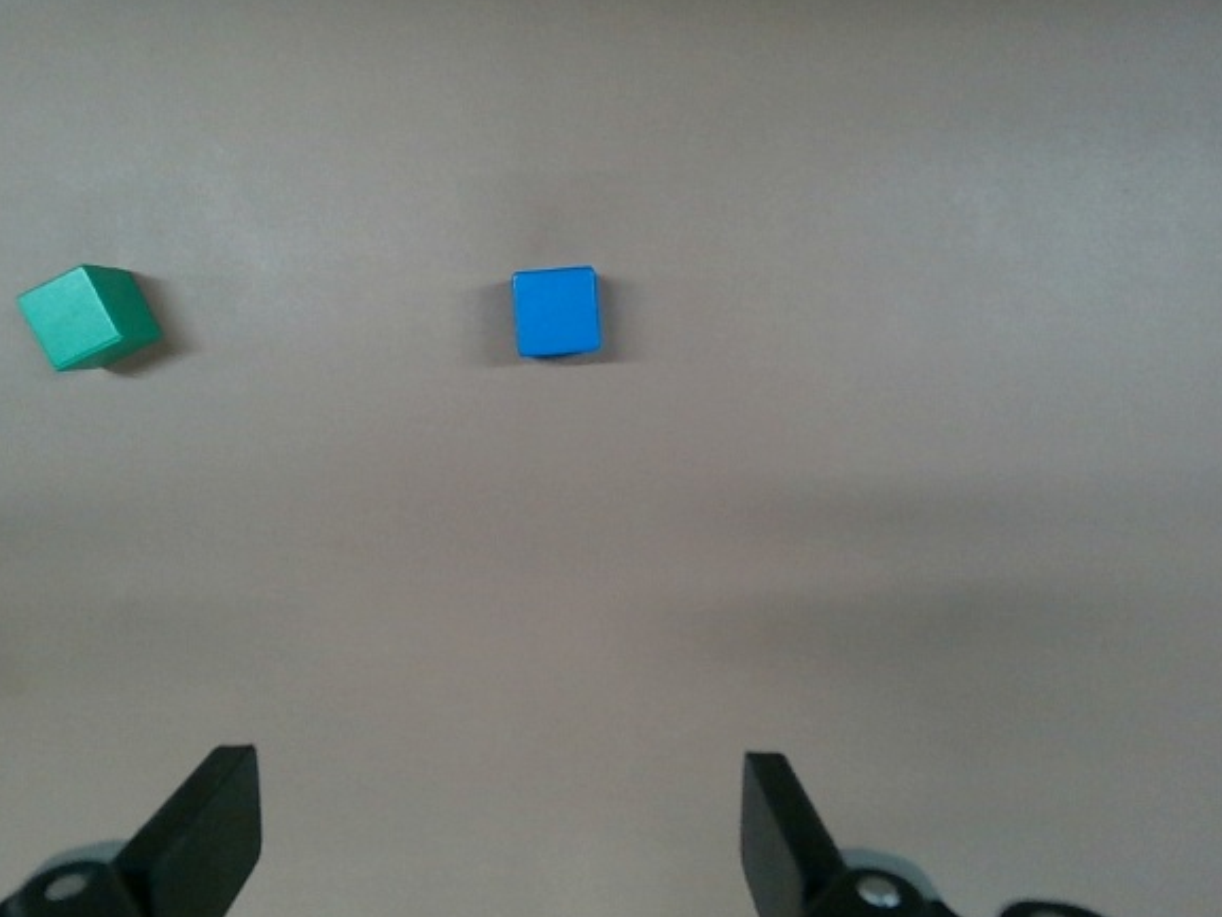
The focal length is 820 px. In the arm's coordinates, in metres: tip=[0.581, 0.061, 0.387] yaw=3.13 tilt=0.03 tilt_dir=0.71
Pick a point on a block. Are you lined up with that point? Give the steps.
Block: pixel (88, 317)
Going straight down, the gripper lands at: (556, 479)
Offset right in the picture ≈ -0.276 m
Offset up in the picture ≈ 0.107 m
Picture right, in the arm's axes = (cos(yaw), sin(yaw)) = (cos(3.13), sin(3.13)) = (-1.000, 0.012)
Picture up, in the arm's axes = (-sin(yaw), cos(yaw)) = (-0.012, -1.000)
Move = offset right × picture right + offset up × picture up = -0.276 × (-1.000, 0.012) + 0.107 × (-0.012, -1.000) = (0.275, -0.110) m
New position = tip + move = (0.581, 0.061) + (0.275, -0.110) = (0.856, -0.049) m
Length of the move = √(0.275² + (-0.110)²) = 0.296 m
Lined up (within 0.02 m)? 0.296 ≥ 0.02, so no
